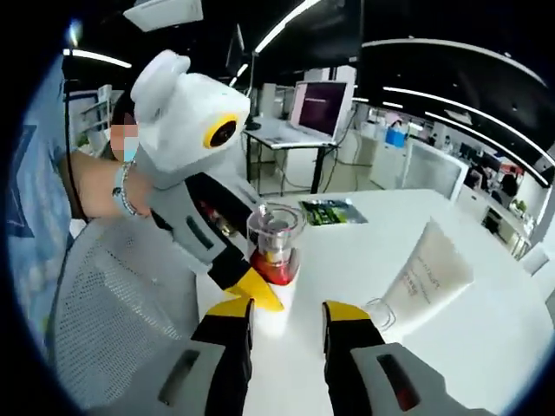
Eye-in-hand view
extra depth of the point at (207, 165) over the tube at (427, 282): 3.2 centimetres
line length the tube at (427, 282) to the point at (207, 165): 18.5 centimetres
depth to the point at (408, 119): 383.1 centimetres
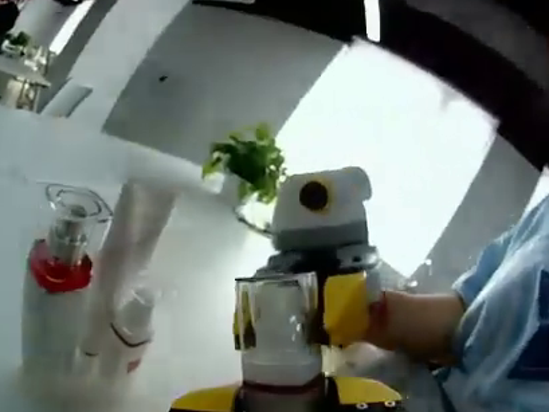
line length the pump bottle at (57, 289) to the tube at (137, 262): 6.7 centimetres
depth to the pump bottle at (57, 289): 11.8 centimetres
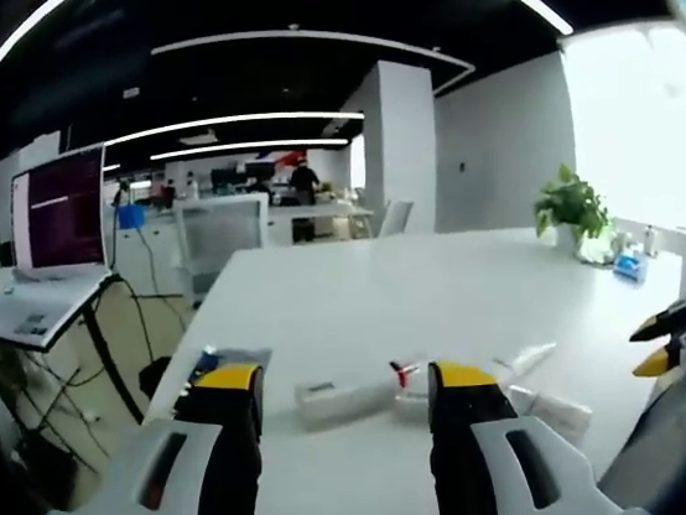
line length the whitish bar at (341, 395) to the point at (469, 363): 20.4 centimetres
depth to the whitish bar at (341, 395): 25.7 centimetres
